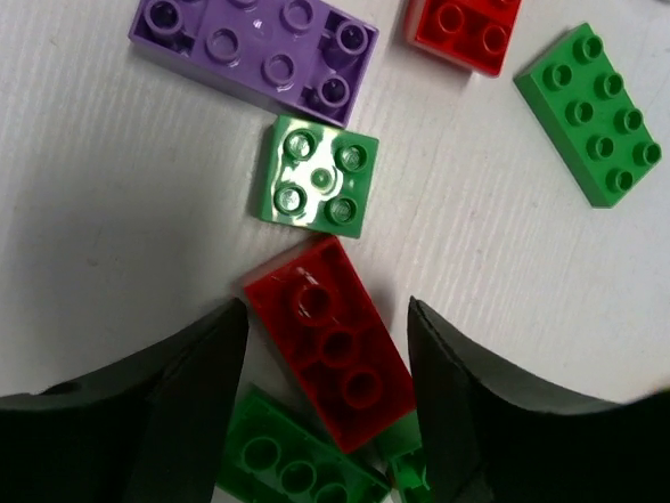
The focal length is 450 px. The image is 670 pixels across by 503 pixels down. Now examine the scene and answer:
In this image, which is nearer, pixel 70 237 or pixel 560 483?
pixel 560 483

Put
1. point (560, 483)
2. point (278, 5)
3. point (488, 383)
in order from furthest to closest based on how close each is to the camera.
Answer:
point (278, 5) > point (488, 383) > point (560, 483)

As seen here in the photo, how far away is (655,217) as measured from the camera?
0.19m

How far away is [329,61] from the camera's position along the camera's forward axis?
0.13 meters

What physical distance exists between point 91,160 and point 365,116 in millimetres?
88

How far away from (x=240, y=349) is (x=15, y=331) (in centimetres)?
6.8

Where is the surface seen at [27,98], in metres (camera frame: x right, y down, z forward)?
(-0.089, -0.044, 0.130)

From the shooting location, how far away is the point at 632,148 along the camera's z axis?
0.563 ft

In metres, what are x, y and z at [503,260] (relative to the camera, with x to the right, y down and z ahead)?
(0.066, 0.004, 0.174)

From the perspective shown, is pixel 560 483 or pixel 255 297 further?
pixel 255 297

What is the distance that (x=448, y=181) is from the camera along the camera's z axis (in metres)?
0.17

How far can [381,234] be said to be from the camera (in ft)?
0.53

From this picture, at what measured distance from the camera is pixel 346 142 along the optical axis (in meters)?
0.14

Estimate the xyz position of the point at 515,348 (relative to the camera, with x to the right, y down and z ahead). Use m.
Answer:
(0.074, 0.040, 0.180)

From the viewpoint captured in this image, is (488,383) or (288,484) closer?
(488,383)

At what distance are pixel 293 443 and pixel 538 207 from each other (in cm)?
12.9

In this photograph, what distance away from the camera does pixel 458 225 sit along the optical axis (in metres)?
0.17

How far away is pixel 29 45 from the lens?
0.424 feet

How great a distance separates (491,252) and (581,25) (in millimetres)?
89

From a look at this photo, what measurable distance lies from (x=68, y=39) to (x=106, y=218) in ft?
0.17

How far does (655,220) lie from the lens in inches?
7.48

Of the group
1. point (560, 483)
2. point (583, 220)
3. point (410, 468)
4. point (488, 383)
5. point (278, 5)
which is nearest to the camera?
point (560, 483)

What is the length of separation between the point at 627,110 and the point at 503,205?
0.188ft
